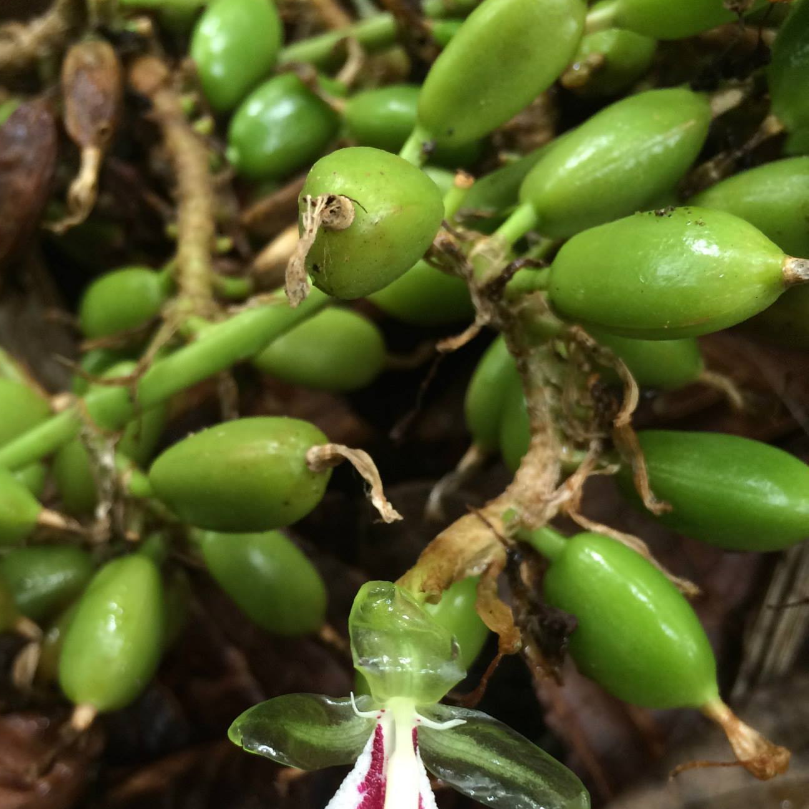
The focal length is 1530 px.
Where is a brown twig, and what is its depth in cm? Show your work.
Location: (188, 186)
Endpoints: (158, 58), (209, 314)
Span in the image = √((209 - 158)² + (314 - 58)²) = 261 px
Actual span ≈ 2.1 cm
Distance from the camera = focal length × actual span / span in the image = 1530 × 2.1 / 261 = 12.3 cm
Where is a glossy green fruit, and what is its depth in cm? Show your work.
Location: (666, 274)
Endpoints: (549, 282), (784, 266)
Span in the image = √((784 - 549)² + (282 - 266)²) = 236 px
Actual span ≈ 1.4 cm
Distance from the camera = focal length × actual span / span in the image = 1530 × 1.4 / 236 = 9.1 cm
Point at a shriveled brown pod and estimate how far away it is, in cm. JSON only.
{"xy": [14, 187], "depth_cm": 12.4}
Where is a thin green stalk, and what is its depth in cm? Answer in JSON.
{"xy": [161, 378], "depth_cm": 10.8}
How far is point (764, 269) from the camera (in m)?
0.087
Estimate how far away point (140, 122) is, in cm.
13.1
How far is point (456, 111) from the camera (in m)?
0.099
